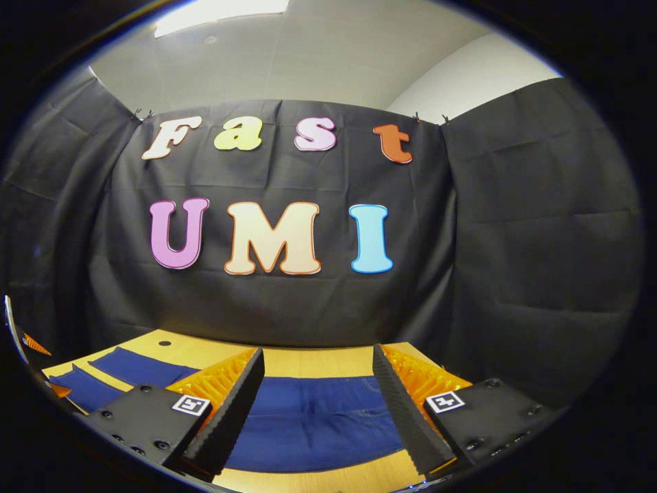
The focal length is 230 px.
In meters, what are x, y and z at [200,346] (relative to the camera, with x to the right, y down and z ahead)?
(-0.442, 0.396, 0.592)

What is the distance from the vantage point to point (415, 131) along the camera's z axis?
89.4cm

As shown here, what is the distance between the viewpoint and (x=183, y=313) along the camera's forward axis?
0.623 m

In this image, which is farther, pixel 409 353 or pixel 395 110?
pixel 395 110

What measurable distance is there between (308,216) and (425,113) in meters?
1.198

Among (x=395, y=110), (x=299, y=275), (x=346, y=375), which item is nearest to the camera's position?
(x=346, y=375)

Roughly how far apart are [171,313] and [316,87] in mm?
1997

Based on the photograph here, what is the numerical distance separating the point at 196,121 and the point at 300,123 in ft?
1.519

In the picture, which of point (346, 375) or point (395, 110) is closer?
point (346, 375)

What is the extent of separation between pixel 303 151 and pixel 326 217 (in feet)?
0.984

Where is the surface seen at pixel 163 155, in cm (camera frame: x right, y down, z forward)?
(-66.1, -43.0, 62.4)

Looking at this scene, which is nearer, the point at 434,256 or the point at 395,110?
the point at 434,256

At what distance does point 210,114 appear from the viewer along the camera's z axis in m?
0.680

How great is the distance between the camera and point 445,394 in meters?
0.064

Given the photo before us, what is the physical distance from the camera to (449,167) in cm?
90.4

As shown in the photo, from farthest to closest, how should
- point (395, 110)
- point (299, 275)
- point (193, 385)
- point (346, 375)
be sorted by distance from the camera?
point (395, 110), point (299, 275), point (346, 375), point (193, 385)

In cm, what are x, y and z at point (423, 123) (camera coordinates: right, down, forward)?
(52.0, -75.1, 92.0)

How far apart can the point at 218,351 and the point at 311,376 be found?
325mm

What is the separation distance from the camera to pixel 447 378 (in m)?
0.083

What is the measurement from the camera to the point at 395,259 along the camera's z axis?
2.604 feet

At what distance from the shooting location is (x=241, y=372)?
0.336 feet

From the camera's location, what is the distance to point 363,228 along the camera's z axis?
768mm

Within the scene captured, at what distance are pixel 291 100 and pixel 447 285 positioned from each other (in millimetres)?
1188
